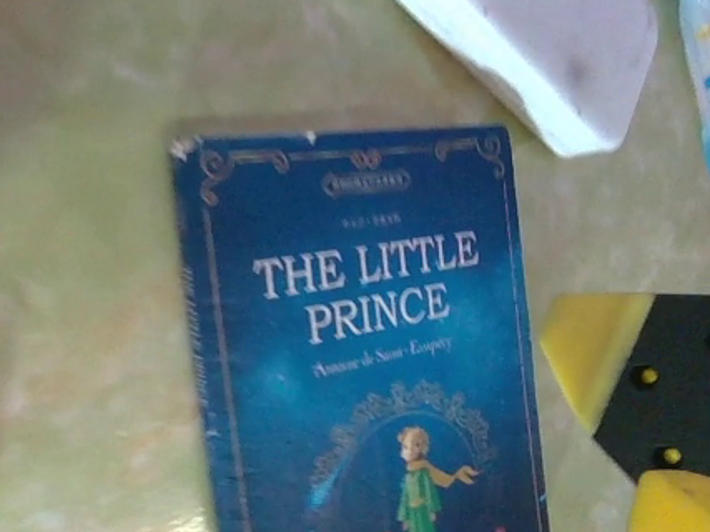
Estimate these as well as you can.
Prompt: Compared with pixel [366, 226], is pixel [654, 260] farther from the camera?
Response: yep

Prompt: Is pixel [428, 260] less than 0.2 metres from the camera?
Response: nope

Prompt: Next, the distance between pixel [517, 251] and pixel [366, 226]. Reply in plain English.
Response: Looks like 0.078 metres.

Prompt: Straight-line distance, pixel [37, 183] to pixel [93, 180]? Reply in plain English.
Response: Estimated: 0.017 metres.

